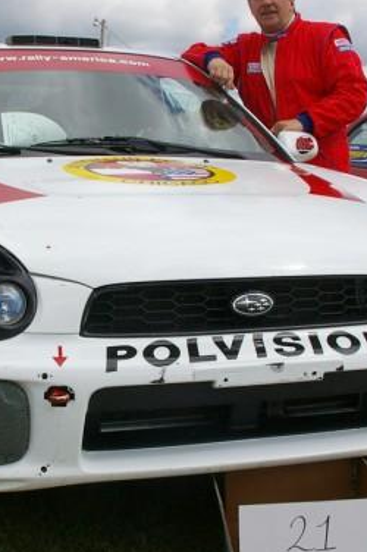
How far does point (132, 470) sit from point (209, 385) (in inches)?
10.8

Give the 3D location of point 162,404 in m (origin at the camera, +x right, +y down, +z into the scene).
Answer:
(-0.05, 0.31, 2.40)

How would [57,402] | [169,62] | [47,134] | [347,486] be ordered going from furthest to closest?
[169,62] → [47,134] → [347,486] → [57,402]

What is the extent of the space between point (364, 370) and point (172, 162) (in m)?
1.10

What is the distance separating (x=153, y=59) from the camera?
416 cm

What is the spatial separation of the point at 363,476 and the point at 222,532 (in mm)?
468

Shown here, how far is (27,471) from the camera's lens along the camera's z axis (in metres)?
2.36

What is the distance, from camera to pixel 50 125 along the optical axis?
350 centimetres

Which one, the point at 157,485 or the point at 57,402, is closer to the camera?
the point at 57,402

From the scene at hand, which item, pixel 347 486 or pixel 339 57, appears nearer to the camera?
pixel 347 486

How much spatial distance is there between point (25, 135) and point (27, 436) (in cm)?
140

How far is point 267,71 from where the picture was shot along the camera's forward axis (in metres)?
4.68

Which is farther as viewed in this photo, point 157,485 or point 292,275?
point 157,485

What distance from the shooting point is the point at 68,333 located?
2.39m

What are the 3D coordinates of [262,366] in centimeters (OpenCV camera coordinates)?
(19, 22, 246)

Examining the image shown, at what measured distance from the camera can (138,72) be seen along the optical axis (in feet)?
12.9

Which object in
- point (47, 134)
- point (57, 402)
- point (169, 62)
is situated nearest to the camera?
point (57, 402)

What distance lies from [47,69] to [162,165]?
781 mm

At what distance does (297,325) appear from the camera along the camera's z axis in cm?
260

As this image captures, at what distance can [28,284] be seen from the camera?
7.90 feet

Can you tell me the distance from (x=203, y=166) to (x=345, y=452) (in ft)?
3.79

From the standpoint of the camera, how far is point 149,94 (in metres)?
3.82

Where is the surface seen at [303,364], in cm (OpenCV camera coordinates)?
(29, 22, 250)
